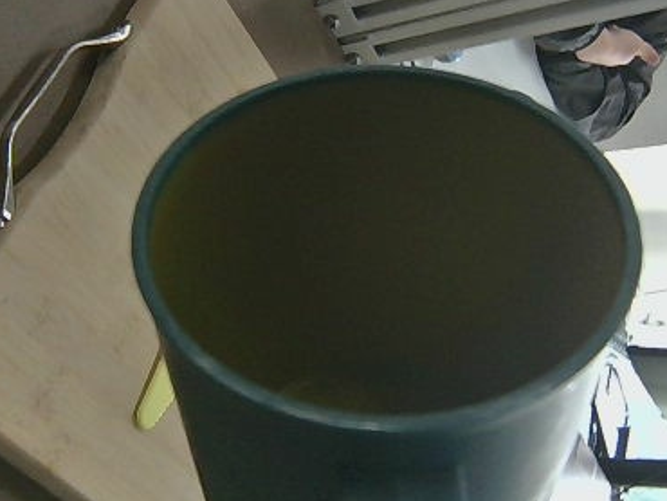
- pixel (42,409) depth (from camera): 311 mm
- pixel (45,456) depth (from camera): 312 mm
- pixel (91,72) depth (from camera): 356 mm
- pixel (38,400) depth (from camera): 310 mm
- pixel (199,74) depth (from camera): 399 mm
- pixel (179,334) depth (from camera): 121 mm
